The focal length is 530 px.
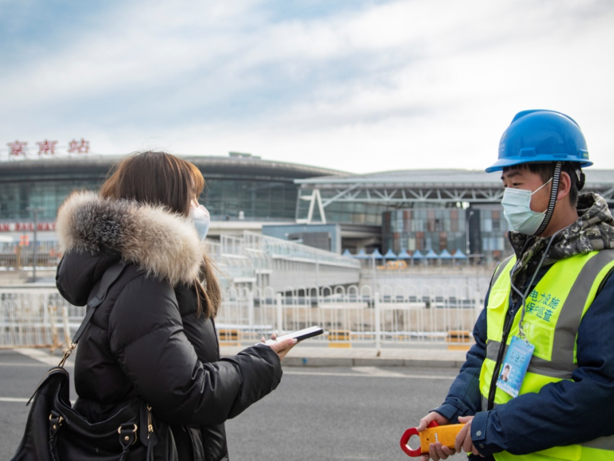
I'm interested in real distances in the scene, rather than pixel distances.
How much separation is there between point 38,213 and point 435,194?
51368 mm

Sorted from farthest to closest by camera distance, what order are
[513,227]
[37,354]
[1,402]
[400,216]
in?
[400,216]
[37,354]
[1,402]
[513,227]

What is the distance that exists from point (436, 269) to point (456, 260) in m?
11.9

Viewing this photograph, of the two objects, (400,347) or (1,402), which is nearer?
(1,402)

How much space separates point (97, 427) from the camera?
5.73 ft

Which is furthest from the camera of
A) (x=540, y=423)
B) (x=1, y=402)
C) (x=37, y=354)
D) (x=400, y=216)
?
(x=400, y=216)

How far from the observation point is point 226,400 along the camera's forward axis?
182 centimetres

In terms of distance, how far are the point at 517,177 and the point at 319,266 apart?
96.7 ft

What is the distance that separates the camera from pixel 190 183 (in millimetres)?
2138

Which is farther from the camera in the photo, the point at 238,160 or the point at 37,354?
the point at 238,160

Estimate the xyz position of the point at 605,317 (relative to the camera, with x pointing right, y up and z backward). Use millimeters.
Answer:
(956, -280, -1713)

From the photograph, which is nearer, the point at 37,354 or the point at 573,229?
the point at 573,229

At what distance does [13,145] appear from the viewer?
221 feet

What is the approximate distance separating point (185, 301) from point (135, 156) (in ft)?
2.07

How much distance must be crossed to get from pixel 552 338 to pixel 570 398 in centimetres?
20

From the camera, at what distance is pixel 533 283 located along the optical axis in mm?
1986

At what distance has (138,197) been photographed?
6.76ft

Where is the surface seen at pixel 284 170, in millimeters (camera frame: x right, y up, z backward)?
(-2886, 7810, -69496)

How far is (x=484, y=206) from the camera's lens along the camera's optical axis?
191ft

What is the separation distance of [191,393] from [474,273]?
43310mm

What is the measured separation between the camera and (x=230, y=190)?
69112 mm

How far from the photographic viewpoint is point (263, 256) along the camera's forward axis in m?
19.6

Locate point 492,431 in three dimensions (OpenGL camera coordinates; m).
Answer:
(0.65, -0.70, -1.87)
